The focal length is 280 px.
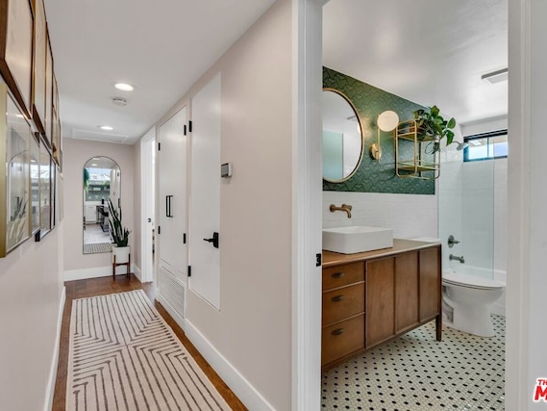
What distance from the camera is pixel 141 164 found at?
4.23 meters

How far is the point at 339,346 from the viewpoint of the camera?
5.71 ft

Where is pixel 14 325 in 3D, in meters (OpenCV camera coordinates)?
(-0.81, 0.38, 0.88)

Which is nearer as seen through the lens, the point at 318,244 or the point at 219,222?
the point at 318,244

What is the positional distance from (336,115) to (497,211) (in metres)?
2.51

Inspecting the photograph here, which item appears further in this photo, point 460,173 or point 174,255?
point 460,173

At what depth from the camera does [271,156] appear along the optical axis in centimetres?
152

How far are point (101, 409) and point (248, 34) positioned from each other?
2429 millimetres

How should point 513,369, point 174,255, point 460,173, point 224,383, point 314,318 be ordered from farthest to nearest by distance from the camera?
point 460,173 > point 174,255 > point 224,383 > point 314,318 > point 513,369

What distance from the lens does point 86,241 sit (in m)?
4.44

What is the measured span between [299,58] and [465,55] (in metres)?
1.70

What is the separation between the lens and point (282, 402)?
1.42 meters

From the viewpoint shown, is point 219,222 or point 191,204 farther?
point 191,204

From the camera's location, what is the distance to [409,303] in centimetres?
224

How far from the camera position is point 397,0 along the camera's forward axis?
1576 mm

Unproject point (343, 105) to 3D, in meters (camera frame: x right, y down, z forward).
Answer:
(0.63, -0.90, 2.54)

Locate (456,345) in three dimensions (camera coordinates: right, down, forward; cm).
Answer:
(161, 123, 249)

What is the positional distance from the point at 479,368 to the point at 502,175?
8.07 ft

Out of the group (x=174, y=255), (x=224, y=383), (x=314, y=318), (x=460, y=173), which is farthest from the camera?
(x=460, y=173)

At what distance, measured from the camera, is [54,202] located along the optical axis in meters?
1.84

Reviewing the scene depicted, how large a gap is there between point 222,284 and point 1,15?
171 centimetres

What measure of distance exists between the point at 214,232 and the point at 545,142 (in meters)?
1.84

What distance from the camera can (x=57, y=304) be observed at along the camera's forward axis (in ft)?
7.96
